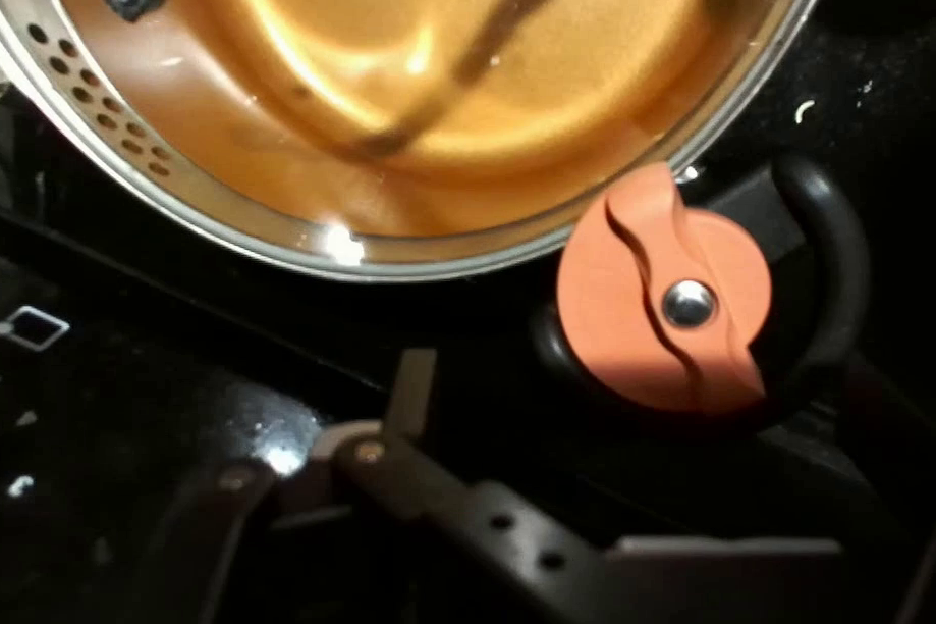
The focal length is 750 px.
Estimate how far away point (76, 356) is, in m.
0.19
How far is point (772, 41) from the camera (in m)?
0.17
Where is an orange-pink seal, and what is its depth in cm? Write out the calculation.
Pixel: (617, 328)
Edge pixels: (574, 230), (764, 382)
Span in pixels = √((764 − 574)² + (382 − 230)²) = 243 px
Actual span ≈ 6.0 cm
Distance = focal length × actual span / span in pixels = 750 × 6.0 / 243 = 18.5 cm
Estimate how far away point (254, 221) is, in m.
0.22
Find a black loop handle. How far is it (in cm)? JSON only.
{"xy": [843, 262], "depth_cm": 17.4}
